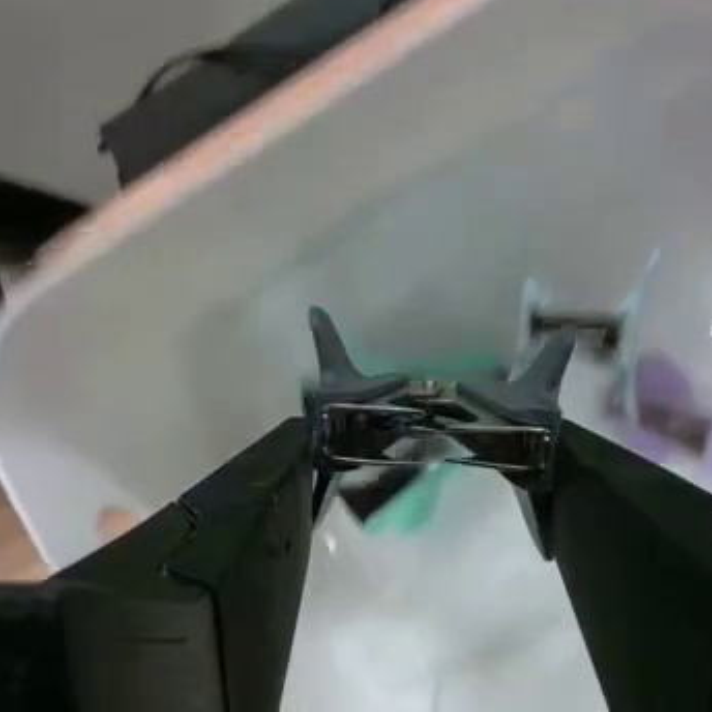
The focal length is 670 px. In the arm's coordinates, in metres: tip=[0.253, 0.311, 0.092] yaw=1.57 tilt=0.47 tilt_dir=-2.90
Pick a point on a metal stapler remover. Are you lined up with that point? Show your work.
Metal stapler remover: at (423, 417)
Spot straight below the gripper: (429, 462)
Error right in the picture ≈ 0.000 m
Error up in the picture ≈ 0.008 m
Picture right, in the arm's axes = (cos(yaw), sin(yaw)) = (cos(1.57), sin(1.57)) = (0.001, 1.000)
Picture up, in the arm's axes = (-sin(yaw), cos(yaw)) = (-1.000, 0.001)
Move = error right * picture right + error up * picture up = 0.000 * (0.001, 1.000) + 0.008 * (-1.000, 0.001) = (-0.008, 0.000) m
New position = tip + move = (0.253, 0.311) + (-0.008, 0.000) = (0.245, 0.311) m
Length of the move = sqrt((-0.008)^2 + 0.000^2) = 0.008 m
Lined up (within 0.02 m)? 0.008 < 0.02, so yes
